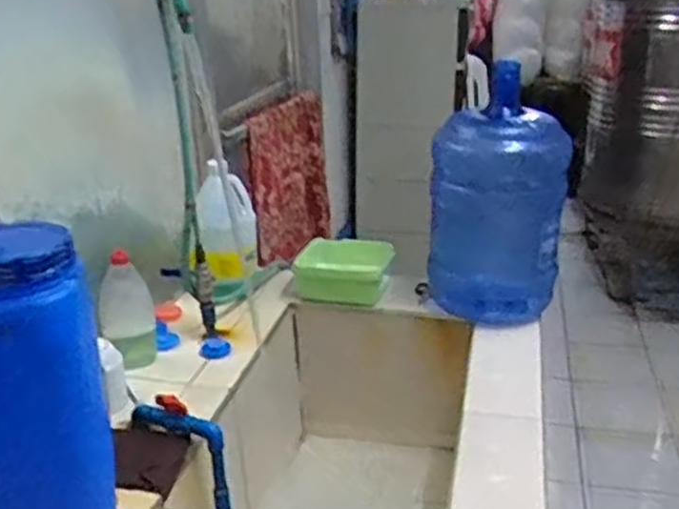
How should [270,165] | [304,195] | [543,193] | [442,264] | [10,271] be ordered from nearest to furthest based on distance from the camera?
[10,271] → [543,193] → [442,264] → [270,165] → [304,195]

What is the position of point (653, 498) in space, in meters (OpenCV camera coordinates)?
(0.909, 0.705, 2.164)

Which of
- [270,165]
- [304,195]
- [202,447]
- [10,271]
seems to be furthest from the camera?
[304,195]

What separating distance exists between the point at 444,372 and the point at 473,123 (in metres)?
0.53

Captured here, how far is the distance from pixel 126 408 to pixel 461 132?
2.489 ft

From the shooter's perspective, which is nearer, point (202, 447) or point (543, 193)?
point (202, 447)

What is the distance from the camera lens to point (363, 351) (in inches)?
63.97

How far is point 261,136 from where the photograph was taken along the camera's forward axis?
2027 millimetres

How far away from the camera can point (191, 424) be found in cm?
114.0

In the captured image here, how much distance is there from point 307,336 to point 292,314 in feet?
0.20

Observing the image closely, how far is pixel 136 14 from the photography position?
1662 mm

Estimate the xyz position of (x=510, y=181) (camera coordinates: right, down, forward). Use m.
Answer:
(0.313, -0.133, 1.380)

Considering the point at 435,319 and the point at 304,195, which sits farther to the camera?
the point at 304,195

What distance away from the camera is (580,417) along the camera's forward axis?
2564 millimetres

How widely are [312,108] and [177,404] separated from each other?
1.53m

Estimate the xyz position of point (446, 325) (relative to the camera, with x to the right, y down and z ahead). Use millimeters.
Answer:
(217, 144, 1524)

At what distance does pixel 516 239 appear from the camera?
143.4cm

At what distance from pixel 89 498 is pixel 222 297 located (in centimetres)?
65.6

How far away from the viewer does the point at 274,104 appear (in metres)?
2.13

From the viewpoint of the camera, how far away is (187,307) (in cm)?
153.2

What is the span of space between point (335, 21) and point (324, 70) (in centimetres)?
20.7

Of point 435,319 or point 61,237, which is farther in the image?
point 435,319

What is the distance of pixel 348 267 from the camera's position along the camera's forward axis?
166.4 centimetres
